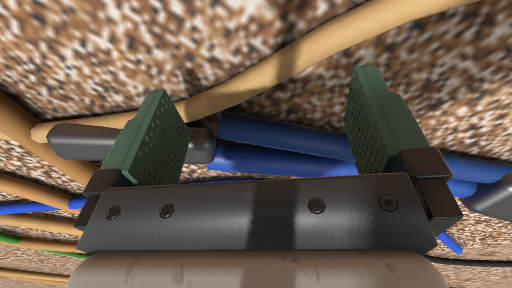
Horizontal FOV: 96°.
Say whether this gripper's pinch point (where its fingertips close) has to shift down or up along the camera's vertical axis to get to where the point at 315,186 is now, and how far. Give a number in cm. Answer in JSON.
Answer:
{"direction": "down", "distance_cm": 3.4}

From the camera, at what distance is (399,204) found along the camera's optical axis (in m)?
0.06

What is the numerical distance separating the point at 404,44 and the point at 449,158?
4.95 inches

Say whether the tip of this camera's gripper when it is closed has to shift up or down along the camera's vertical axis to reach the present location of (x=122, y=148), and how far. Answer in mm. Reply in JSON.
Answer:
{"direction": "down", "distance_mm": 23}

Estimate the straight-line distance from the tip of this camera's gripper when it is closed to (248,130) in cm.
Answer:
4.8

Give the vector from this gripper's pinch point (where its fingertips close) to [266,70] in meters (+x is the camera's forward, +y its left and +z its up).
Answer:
(0.011, -0.005, 0.023)

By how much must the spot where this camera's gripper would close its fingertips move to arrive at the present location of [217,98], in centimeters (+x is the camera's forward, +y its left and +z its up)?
(2.9, 2.8, 1.0)

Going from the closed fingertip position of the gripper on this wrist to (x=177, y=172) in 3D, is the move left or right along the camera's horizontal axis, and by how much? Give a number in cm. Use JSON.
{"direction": "left", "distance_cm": 4.5}

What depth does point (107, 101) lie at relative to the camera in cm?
18.4

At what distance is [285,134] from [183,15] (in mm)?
104

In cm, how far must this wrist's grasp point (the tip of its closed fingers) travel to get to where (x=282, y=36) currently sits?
4.7

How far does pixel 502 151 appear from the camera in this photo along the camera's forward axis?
21.8 centimetres

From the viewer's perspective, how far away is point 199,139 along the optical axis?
0.18 metres

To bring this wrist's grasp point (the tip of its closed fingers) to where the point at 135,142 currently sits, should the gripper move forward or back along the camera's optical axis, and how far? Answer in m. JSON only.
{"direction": "back", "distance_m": 0.030}

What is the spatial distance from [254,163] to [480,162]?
20.6 cm

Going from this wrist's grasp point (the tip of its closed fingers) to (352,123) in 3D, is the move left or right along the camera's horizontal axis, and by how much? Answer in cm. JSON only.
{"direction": "right", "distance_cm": 4.6}

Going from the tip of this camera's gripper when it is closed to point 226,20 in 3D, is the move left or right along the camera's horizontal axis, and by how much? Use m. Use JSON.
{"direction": "left", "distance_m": 0.019}

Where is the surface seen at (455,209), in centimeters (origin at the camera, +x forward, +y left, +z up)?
(6.2, -5.4, -1.8)

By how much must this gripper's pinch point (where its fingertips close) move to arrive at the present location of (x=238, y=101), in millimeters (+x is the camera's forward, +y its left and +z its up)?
(29, 14, 8)

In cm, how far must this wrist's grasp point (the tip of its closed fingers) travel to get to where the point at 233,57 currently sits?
4.4
